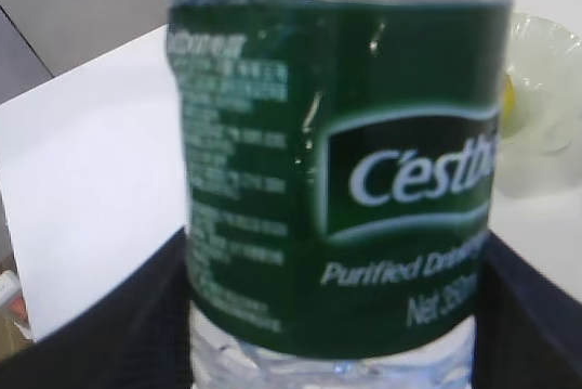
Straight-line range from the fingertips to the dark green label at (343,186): 5.1 cm.
